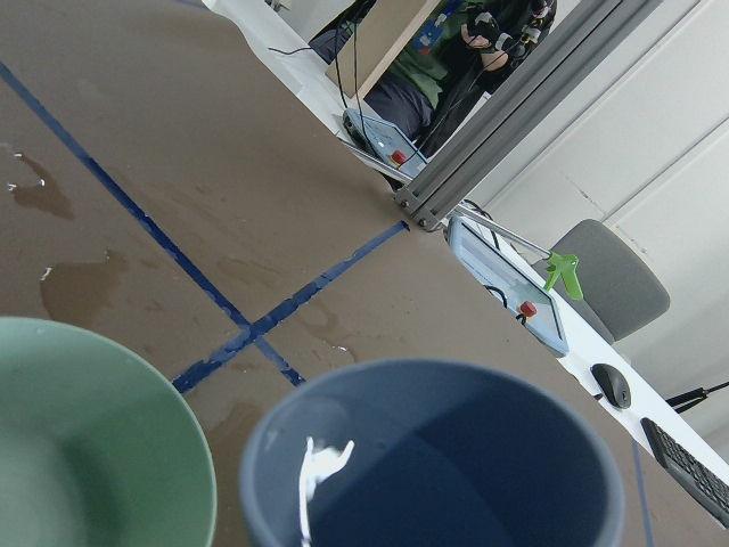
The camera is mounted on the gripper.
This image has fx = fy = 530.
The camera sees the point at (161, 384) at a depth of 8 in.
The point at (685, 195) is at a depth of 89 in.
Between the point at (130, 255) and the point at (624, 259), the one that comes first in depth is the point at (130, 255).
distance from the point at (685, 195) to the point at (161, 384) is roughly 100 in
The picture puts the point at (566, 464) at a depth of 5 in.
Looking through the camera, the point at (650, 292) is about 74 in away.
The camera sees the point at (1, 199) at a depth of 11 in.
